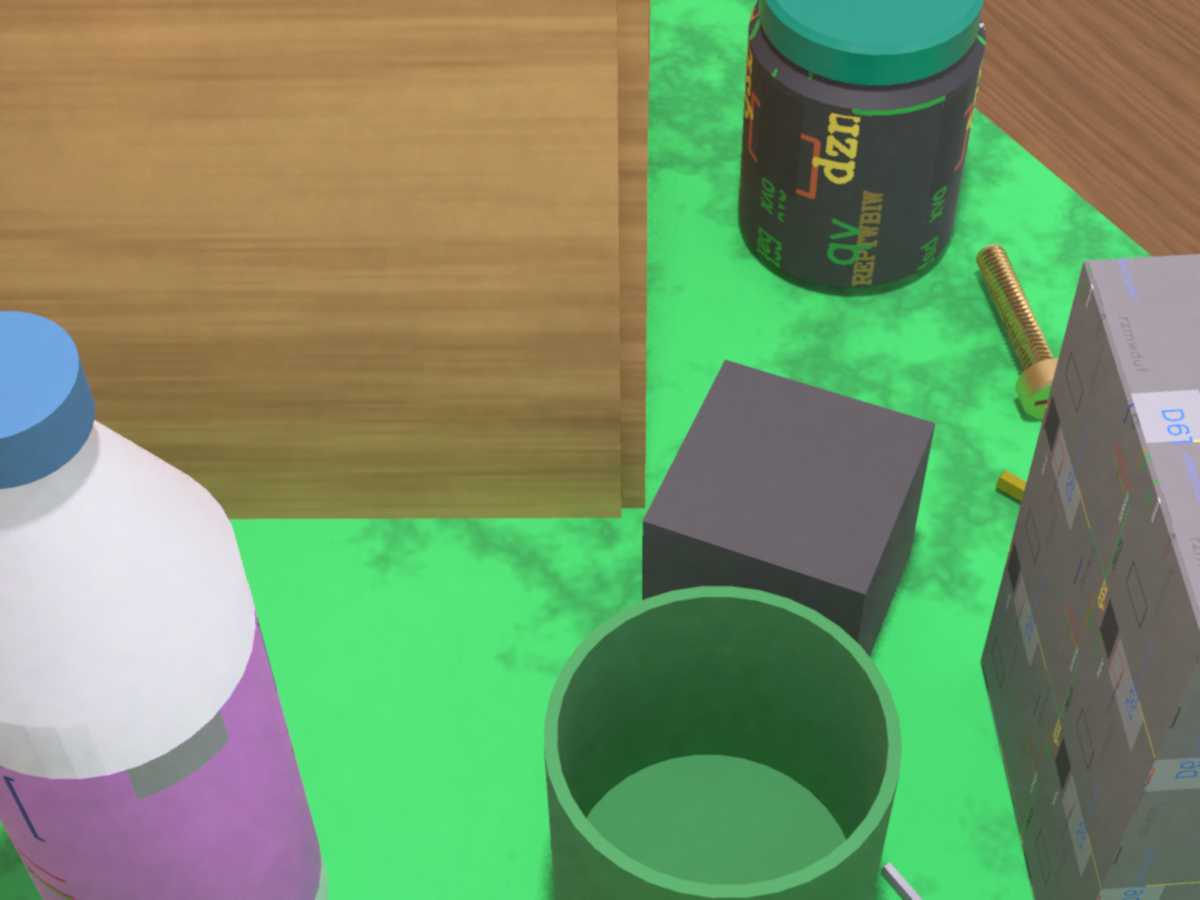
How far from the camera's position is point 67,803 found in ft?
1.25

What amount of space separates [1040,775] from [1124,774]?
71mm

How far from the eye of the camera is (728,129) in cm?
67.1

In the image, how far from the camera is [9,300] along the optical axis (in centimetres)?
49.4

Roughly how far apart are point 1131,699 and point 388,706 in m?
0.21

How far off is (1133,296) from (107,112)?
0.769 feet

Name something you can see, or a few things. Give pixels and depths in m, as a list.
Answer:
- bolt (1019, 329): 0.592 m

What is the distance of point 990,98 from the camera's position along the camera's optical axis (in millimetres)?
2036

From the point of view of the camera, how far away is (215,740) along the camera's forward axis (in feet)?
1.27

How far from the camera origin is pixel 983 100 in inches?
80.08

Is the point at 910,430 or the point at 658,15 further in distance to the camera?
the point at 658,15

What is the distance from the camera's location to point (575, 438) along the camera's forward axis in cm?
53.6

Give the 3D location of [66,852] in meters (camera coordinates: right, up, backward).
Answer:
(-0.111, -0.084, -0.400)

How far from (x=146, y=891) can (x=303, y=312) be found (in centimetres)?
15.7

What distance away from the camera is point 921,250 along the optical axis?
61.0 centimetres

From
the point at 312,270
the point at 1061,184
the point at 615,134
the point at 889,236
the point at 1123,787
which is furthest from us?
the point at 1061,184

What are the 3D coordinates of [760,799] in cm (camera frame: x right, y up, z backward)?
(4.2, -9.1, -50.1)

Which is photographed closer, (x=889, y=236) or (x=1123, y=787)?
(x=1123, y=787)
